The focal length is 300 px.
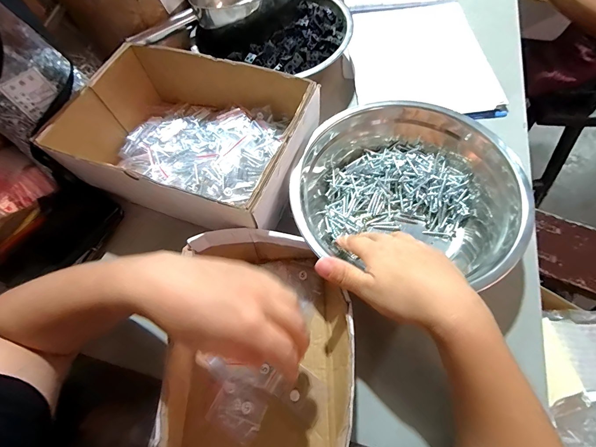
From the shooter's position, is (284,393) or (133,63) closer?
(284,393)

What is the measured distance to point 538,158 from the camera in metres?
1.300

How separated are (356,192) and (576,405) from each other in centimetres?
57.5

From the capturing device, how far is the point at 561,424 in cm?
54.2

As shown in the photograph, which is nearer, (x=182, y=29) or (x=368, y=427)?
(x=368, y=427)

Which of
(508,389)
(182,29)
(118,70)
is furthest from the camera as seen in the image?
(182,29)

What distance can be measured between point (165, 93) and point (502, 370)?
0.545m

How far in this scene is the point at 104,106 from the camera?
418 millimetres

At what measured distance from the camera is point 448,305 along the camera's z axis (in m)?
0.228

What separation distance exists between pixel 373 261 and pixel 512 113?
37.0 cm

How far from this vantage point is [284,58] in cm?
43.8

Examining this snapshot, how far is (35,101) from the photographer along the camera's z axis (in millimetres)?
361

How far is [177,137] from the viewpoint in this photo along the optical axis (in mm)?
438

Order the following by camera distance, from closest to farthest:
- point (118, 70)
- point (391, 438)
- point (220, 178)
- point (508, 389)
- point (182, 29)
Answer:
point (508, 389)
point (391, 438)
point (220, 178)
point (118, 70)
point (182, 29)

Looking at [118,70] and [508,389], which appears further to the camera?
[118,70]

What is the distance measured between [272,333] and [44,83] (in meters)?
0.396

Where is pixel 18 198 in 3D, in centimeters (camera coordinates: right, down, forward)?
(-37.8, -3.4, 41.2)

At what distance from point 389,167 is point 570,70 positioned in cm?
69.6

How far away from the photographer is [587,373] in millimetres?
545

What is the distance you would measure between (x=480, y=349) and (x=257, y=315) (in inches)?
6.30

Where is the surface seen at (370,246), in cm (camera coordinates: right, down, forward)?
(7.0, 2.2, 29.1)

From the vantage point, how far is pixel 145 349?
339mm

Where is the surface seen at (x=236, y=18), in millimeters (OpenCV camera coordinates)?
(-91, -302, 448)
